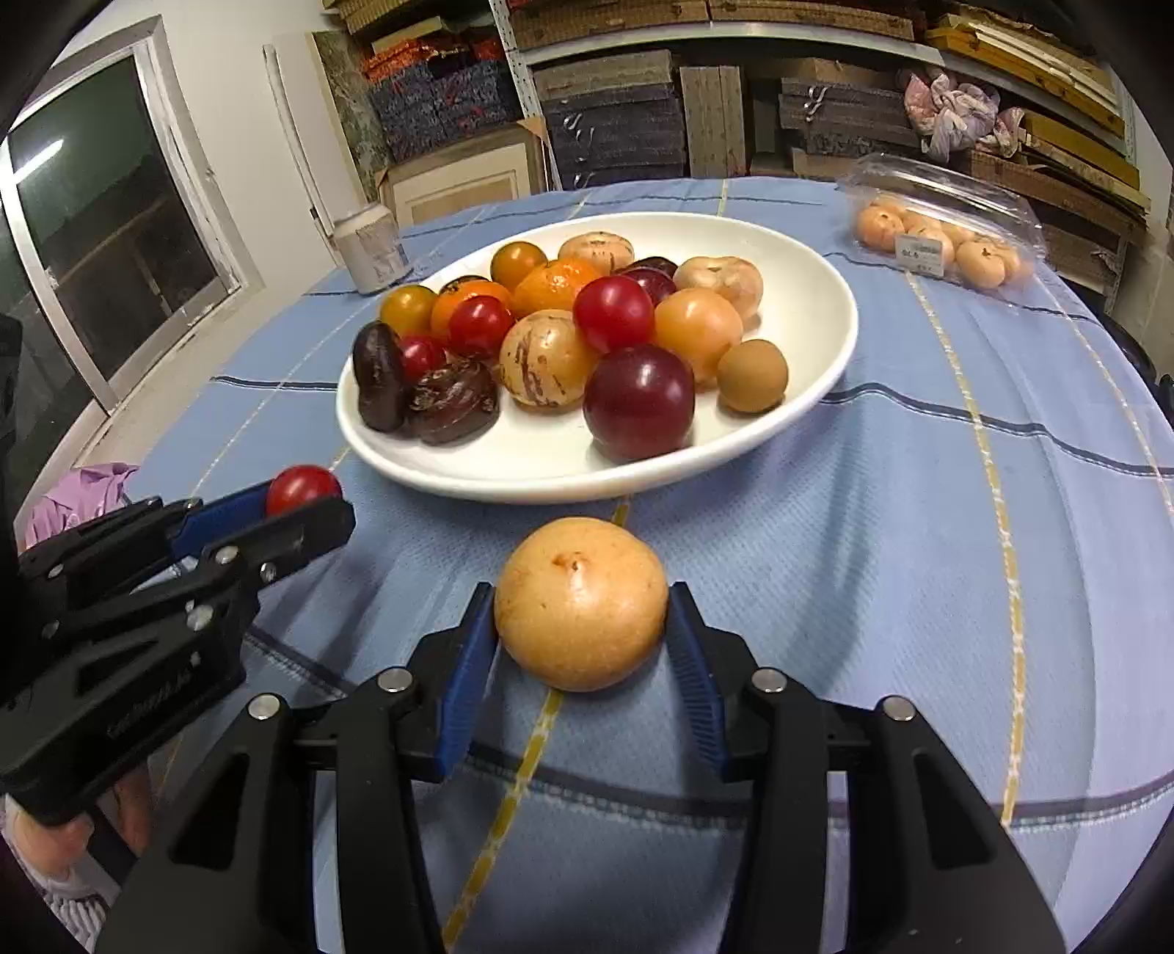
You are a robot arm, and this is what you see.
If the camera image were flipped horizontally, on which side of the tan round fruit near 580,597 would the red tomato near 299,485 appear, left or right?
right
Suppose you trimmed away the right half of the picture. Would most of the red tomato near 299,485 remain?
yes
